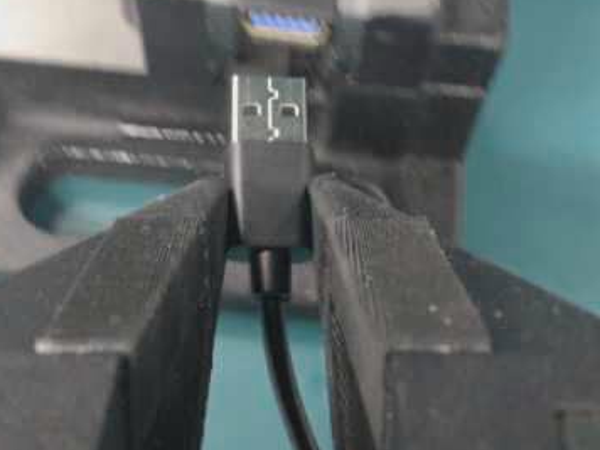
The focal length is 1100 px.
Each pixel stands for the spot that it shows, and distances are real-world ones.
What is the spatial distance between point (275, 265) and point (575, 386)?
0.279 ft

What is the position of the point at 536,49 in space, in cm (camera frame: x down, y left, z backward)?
(-4.1, -5.5, -25.7)

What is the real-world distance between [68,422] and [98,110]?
0.472 feet

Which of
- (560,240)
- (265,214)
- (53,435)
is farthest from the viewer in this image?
(560,240)

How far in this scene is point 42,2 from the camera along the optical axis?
0.677ft

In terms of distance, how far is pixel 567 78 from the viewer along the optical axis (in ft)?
0.838

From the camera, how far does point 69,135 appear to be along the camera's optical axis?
218 mm

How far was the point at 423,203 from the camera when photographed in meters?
0.221

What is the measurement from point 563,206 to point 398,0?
76mm

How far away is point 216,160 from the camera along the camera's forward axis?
0.721 ft

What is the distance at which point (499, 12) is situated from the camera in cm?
19.9

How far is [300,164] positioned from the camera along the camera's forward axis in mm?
169

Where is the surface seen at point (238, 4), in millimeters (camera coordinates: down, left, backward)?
(-37, 10, -183)

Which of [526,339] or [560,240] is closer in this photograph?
[526,339]

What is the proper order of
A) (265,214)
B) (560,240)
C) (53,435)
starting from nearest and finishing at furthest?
(53,435) < (265,214) < (560,240)

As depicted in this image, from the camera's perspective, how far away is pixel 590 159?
0.812ft

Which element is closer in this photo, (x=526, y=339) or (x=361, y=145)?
(x=526, y=339)

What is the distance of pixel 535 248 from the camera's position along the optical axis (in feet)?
0.775

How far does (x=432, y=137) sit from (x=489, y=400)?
0.140m

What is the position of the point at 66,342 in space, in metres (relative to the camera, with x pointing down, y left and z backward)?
(0.010, 0.019, -0.091)

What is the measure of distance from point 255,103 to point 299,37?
27mm

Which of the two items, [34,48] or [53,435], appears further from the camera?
[34,48]

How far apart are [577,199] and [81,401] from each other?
18.0 cm
